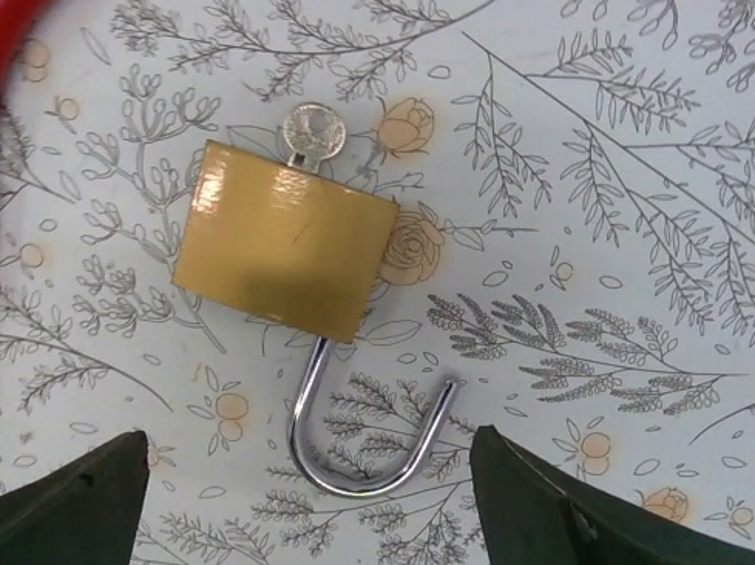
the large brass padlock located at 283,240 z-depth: 198 millimetres
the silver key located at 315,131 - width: 20 millimetres
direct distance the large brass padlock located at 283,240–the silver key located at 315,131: 37 millimetres
